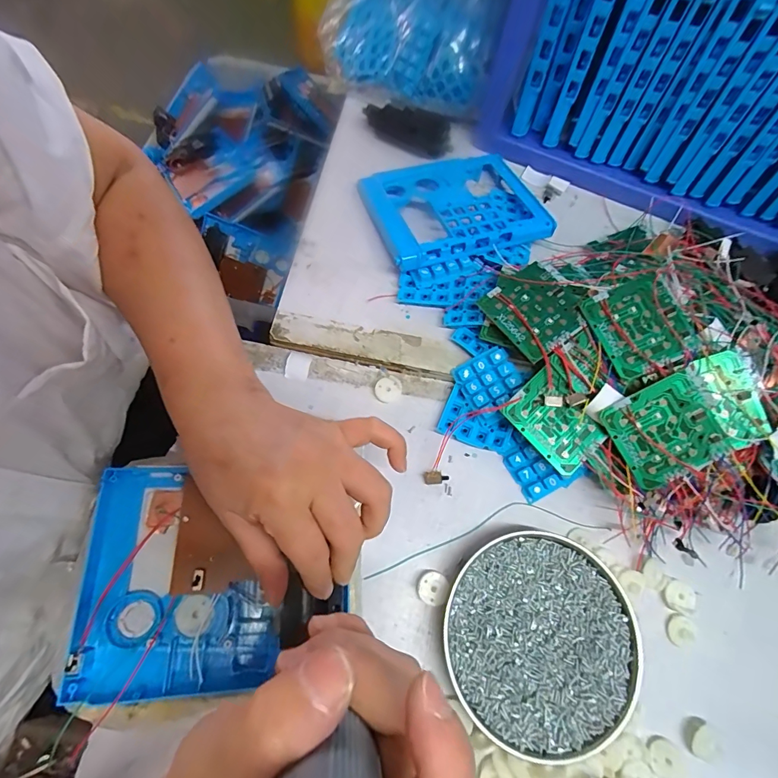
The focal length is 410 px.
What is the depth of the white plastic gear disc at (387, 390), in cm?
36.0
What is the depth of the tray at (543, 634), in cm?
29.7
